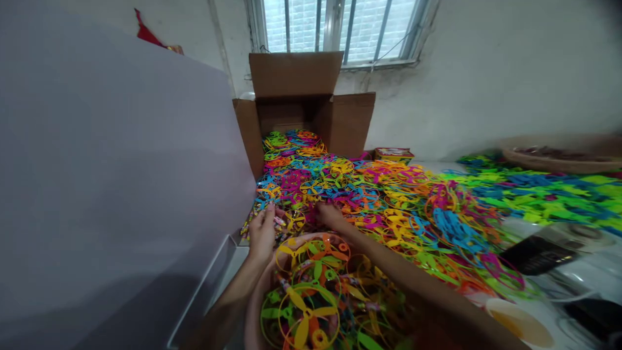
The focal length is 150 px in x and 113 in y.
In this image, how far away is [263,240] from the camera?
277 mm

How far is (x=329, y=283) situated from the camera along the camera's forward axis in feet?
1.010

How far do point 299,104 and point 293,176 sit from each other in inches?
23.82

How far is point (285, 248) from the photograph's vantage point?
36.2cm

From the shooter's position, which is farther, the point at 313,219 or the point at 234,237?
the point at 313,219

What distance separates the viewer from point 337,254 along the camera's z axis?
0.366 m

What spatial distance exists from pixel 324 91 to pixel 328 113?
0.433ft

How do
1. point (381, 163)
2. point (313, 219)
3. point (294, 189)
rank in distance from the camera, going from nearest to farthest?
point (313, 219)
point (294, 189)
point (381, 163)

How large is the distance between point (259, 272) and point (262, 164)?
1.985 ft

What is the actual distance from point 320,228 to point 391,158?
823 mm

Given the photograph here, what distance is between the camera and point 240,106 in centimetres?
51.4

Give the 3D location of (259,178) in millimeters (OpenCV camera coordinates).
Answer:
(-253, 22, 723)

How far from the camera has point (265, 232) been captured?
0.934 ft

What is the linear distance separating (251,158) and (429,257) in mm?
697

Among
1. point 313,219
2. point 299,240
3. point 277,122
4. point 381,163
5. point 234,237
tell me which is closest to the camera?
point 299,240

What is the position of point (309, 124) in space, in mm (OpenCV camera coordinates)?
(-19, -433, 1013)

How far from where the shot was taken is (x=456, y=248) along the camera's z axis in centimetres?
48.4

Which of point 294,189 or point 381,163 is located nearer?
point 294,189

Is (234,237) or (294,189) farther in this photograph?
(294,189)

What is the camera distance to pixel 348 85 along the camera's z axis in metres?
0.952

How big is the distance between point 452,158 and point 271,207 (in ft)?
4.830

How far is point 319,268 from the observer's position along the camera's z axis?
0.324 m

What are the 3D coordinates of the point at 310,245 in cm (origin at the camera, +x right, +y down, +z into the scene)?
(-0.4, 22.8, 38.1)
